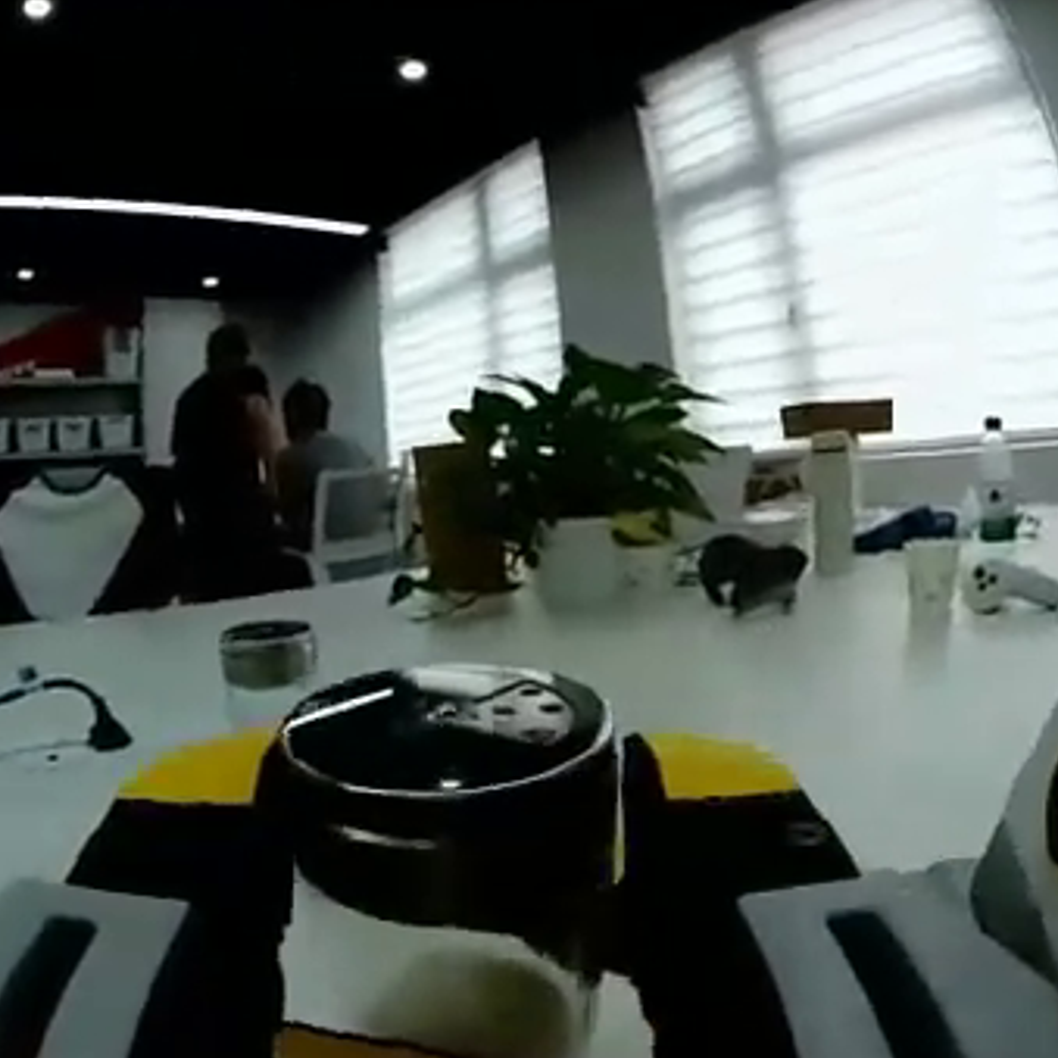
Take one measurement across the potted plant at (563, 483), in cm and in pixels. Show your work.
Physical span ≈ 29.6 cm
Edges: (494, 513), (689, 429)
Span in pixels = √((689 − 494)² + (513 − 429)²) = 212 px
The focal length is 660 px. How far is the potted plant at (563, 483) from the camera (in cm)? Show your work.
Distance from the camera = focal length × physical span / span in pixels = 660 × 29.6 / 212 = 92.2 cm
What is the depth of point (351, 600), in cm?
106.3
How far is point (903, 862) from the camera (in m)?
0.215
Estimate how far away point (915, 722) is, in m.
0.358
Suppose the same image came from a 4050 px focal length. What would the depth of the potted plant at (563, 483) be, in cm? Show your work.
Distance from the camera = focal length × physical span / span in pixels = 4050 × 29.6 / 212 = 565.5 cm
